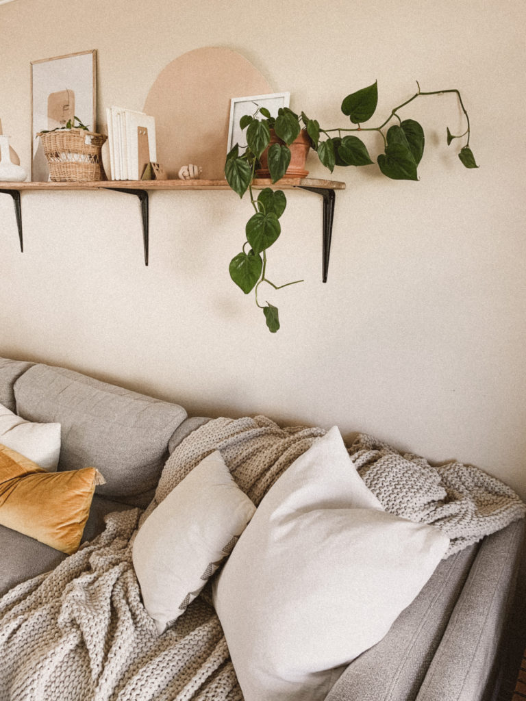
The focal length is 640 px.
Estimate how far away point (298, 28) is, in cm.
189.1
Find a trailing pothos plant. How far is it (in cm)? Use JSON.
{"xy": [329, 155], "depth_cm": 172.3}
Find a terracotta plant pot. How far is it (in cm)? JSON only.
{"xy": [294, 155], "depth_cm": 178.2}
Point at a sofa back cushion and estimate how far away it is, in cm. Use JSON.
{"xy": [101, 428], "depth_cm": 215.9}
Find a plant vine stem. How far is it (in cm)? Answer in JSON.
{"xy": [403, 106], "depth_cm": 178.1}
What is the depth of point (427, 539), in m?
1.357
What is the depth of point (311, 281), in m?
2.027
